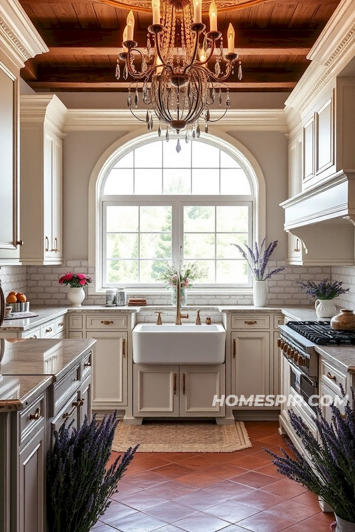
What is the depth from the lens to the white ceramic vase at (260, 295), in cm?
514.1
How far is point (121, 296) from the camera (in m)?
5.172
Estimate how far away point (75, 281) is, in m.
5.066
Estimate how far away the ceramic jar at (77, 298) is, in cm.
512.5
